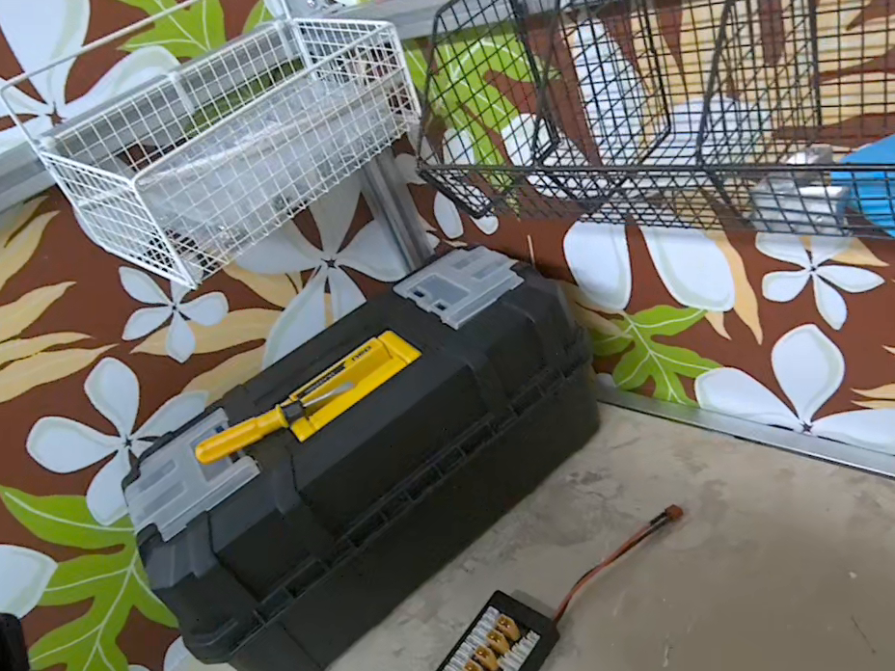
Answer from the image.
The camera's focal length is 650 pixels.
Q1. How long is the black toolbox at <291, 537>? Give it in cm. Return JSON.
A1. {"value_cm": 38.9}

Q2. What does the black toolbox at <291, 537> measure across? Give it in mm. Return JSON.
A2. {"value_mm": 234}

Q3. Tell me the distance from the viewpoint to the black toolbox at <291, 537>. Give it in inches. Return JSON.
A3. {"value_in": 19.8}

